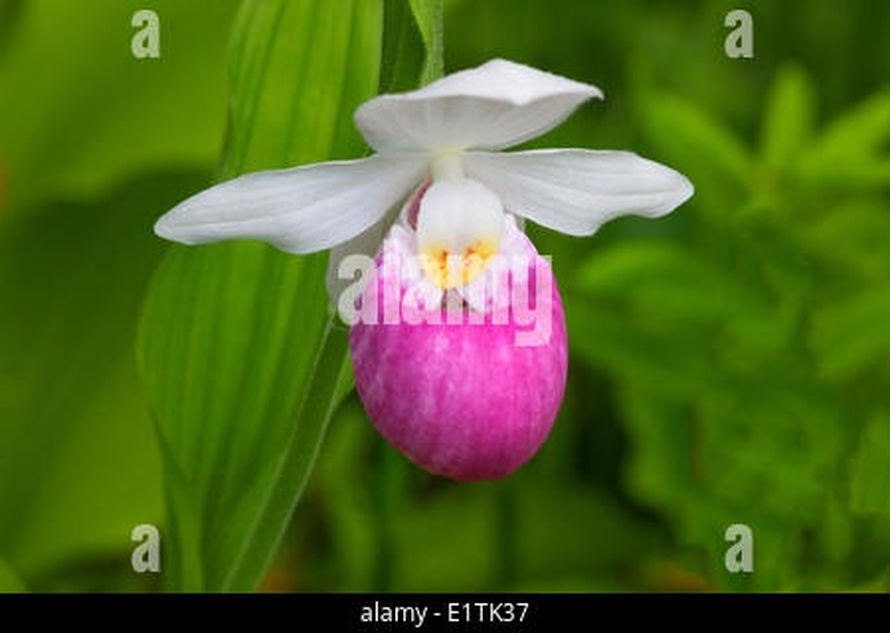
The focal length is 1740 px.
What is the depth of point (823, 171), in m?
0.366
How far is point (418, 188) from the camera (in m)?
0.284
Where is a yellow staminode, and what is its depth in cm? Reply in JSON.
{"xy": [457, 264], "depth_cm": 27.6}
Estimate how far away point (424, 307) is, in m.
0.269
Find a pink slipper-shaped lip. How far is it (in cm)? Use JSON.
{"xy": [463, 382], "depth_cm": 26.1}
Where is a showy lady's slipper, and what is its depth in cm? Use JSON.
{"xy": [447, 254], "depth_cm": 27.6}
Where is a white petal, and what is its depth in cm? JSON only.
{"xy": [297, 204], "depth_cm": 27.0}
